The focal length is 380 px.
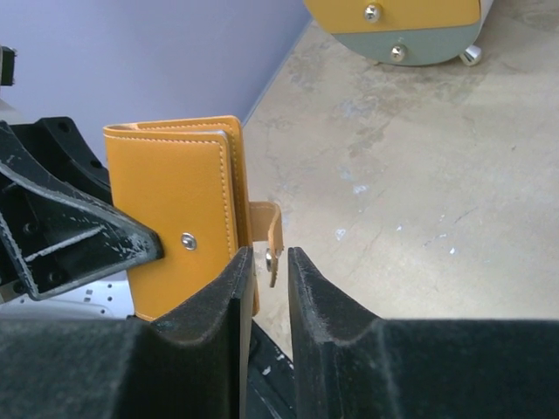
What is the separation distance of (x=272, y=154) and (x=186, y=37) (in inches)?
10.42

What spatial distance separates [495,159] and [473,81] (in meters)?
0.121

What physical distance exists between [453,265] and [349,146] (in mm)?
240

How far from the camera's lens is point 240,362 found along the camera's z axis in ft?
0.299

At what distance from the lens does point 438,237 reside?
0.448 meters

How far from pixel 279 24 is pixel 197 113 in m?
0.252

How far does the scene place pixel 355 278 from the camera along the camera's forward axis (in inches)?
19.45

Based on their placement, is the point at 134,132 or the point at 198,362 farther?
the point at 134,132

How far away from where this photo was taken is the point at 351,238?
1.705ft

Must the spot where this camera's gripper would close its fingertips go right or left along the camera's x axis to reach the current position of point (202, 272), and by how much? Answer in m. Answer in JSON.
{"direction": "left", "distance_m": 0.033}

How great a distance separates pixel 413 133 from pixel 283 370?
366 millimetres

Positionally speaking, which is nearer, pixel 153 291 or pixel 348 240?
pixel 153 291

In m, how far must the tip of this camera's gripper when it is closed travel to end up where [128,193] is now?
0.083

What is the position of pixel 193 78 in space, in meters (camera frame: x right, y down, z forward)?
(-0.165, -0.250, 0.727)

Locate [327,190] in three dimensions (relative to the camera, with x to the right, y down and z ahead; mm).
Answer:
(72, -28, 576)

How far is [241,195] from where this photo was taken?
0.553ft

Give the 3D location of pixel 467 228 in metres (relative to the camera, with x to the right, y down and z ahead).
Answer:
(0.214, 0.021, 0.432)

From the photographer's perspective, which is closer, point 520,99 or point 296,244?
point 520,99

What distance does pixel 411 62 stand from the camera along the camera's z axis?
534 millimetres

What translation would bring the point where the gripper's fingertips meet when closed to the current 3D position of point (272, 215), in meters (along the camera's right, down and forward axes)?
(0.000, -0.015, 0.033)

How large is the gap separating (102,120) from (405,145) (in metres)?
0.506

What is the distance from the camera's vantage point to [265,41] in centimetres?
78.4

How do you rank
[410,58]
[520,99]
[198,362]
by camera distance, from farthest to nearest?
[410,58] > [520,99] > [198,362]

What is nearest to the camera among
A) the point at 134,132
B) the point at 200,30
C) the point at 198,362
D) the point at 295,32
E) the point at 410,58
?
the point at 198,362

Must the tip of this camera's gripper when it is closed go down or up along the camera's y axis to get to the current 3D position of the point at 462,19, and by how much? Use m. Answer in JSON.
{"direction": "up", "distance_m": 0.227}

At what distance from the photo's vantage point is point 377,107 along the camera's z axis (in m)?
0.576

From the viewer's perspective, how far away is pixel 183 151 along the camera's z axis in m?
0.164
